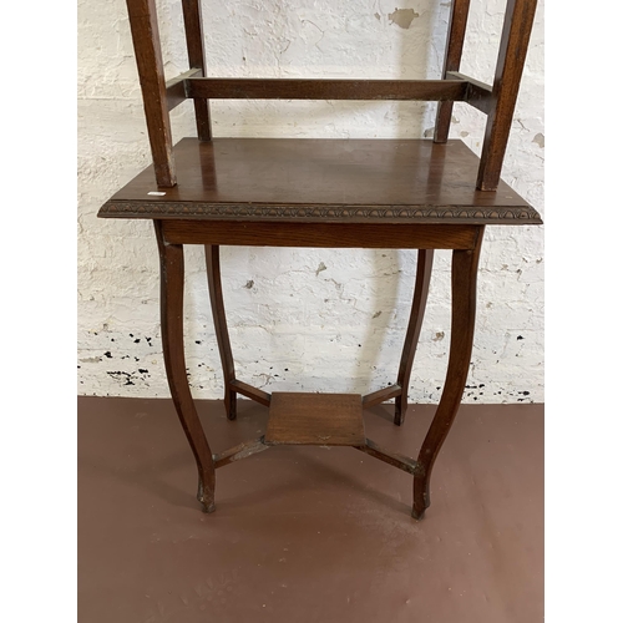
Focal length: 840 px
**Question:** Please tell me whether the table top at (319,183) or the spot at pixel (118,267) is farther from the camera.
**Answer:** the spot at pixel (118,267)

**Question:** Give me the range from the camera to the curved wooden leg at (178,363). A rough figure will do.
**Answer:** roughly 1.6 metres

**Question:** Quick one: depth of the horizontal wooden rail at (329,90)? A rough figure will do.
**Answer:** roughly 1.5 metres

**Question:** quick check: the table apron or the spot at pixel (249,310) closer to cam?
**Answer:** the table apron

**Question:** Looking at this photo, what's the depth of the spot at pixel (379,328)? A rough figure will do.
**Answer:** roughly 2.0 metres

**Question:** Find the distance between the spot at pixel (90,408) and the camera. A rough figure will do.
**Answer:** roughly 2.1 metres

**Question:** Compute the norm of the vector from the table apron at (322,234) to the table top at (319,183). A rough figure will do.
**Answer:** roughly 0.1 metres

